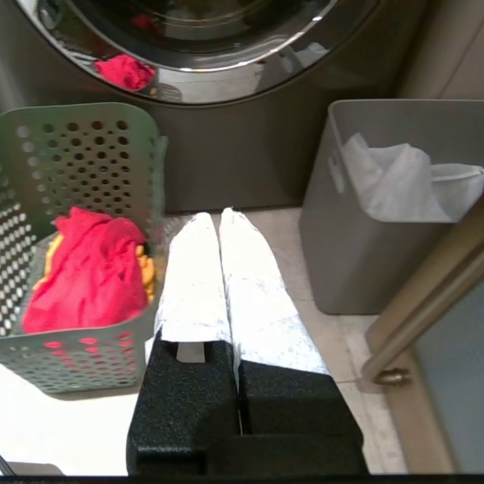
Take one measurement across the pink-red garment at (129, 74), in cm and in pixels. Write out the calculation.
True size ≈ 7.4 cm
Edge pixels: (103, 60), (148, 84)
Apparent size = sqrt((148 - 103)^2 + (84 - 60)^2) = 51 px
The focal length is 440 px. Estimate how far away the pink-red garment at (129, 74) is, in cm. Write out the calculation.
Depth = focal length * true size / apparent size = 440 * 7.4 / 51 = 63.8 cm
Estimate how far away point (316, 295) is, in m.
0.80
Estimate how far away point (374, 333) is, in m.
0.75
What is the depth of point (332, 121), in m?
0.68
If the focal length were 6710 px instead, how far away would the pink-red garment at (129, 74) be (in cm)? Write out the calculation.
Depth = focal length * true size / apparent size = 6710 * 7.4 / 51 = 973.6 cm
